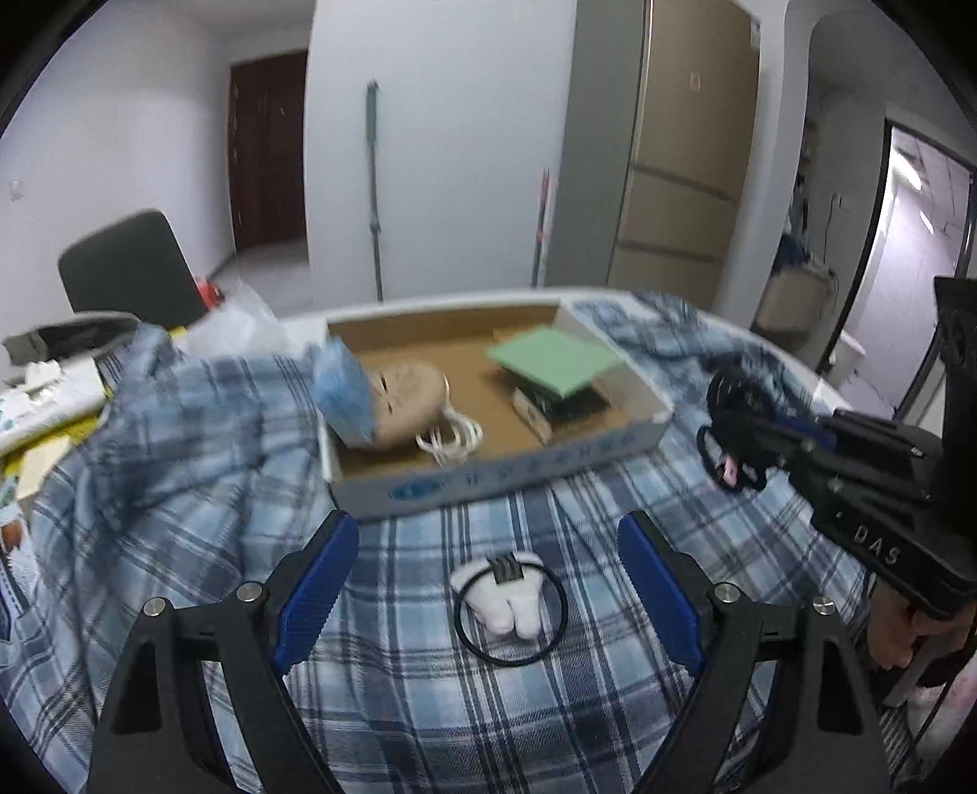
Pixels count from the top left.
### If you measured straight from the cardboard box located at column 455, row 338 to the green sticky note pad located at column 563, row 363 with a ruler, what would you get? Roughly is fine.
127 mm

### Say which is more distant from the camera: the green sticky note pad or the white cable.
the green sticky note pad

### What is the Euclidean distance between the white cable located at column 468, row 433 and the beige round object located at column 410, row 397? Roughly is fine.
45 mm

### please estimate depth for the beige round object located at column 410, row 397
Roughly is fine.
243 mm

